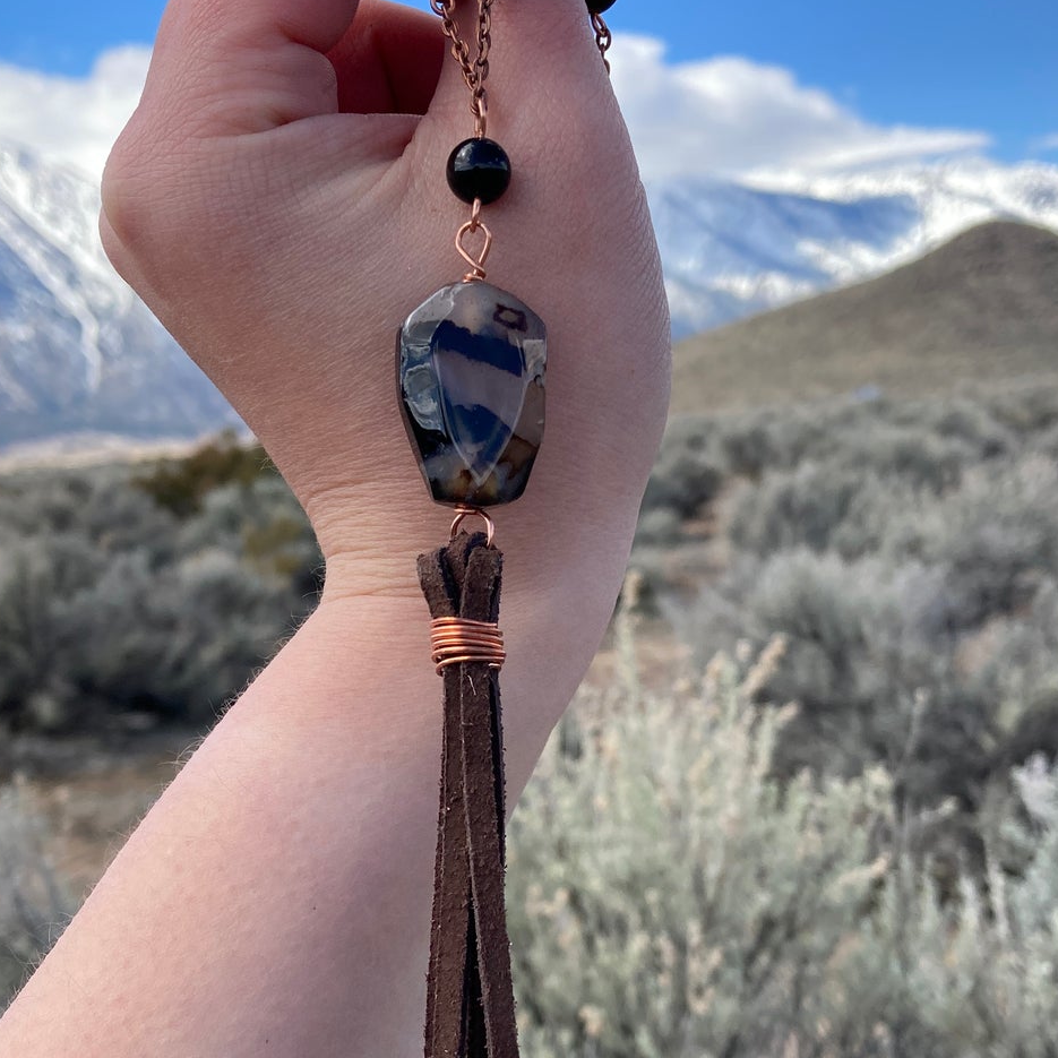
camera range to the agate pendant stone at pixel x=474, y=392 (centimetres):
21.6
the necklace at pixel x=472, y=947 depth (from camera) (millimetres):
198
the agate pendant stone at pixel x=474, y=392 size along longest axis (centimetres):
3.1
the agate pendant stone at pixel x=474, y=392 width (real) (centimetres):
2.0
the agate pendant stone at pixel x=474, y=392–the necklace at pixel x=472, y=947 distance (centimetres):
7.5
